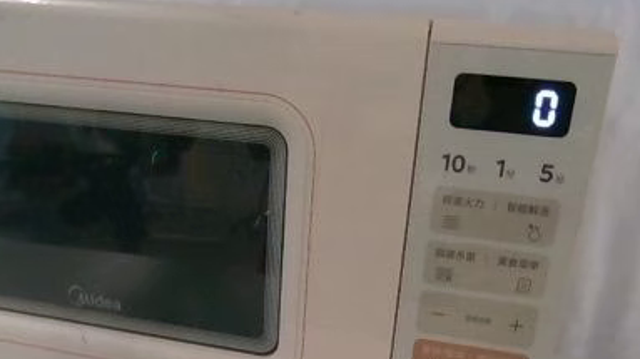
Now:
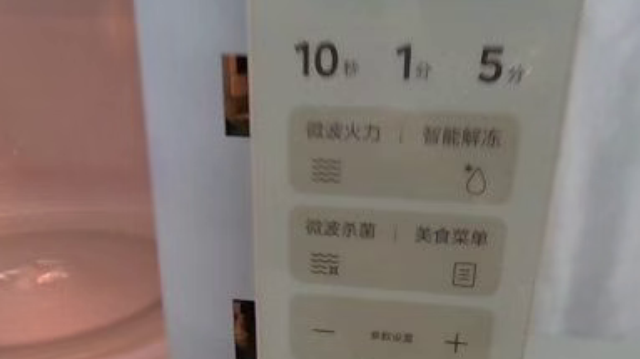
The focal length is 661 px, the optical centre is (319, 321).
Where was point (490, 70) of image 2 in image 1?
[546, 176]
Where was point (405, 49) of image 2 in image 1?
[501, 161]
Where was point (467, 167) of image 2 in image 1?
[530, 226]
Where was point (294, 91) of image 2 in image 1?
[439, 178]
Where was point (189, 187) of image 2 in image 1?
[369, 226]
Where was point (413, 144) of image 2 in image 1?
[501, 211]
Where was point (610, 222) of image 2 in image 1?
[626, 275]
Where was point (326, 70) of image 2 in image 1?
[457, 169]
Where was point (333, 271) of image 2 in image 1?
[448, 279]
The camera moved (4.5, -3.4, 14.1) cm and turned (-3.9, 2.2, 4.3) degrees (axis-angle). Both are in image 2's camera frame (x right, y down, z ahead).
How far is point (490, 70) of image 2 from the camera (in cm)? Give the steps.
Same point in image 1: (546, 176)
Lens distortion: small
Without the rotation = (546, 176) rotated by (3.9, -2.2, -4.3) degrees = (509, 114)
Disparity in y = 114 − 70 = 44 px
Pixels from centre = 114 − 321 = -207 px
Depth = (focal length × move down − pixels from centre × move ahead) / disparity = (661 × (-3.4) − (-207) × 14.1) / 44 = (-2247.4 − (-2918.7)) / 44 = 671.3 / 44 = 15.3 cm
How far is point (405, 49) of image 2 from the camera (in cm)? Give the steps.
Same point in image 1: (501, 161)
Lens distortion: small
Without the rotation = (501, 161) rotated by (3.9, -2.2, -4.3) degrees = (463, 102)
Disparity in x = 463 − 405 = 58 px
Pixels from centre = 463 − 319 = 144 px
Depth = (focal length × move right − pixels from centre × move ahead) / disparity = (661 × 4.5 − 144 × 14.1) / 58 = (2974.5 − 2030.4) / 58 = 944.1 / 58 = 16.3 cm
